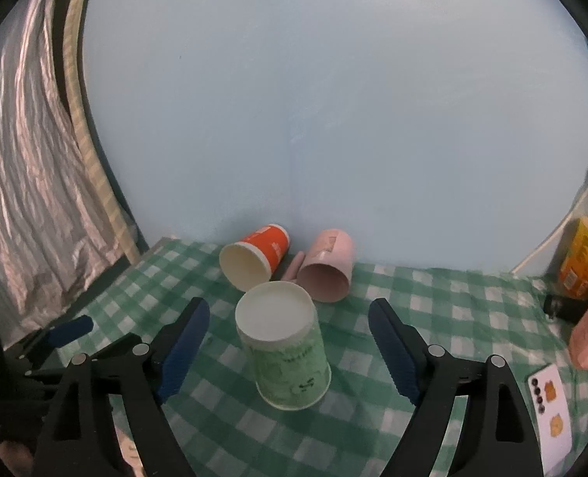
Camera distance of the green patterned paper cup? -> 15 centimetres
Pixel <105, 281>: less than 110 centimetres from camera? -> yep
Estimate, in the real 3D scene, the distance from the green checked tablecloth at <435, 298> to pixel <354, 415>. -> 21 centimetres
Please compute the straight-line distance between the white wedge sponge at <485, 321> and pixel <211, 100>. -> not in this picture
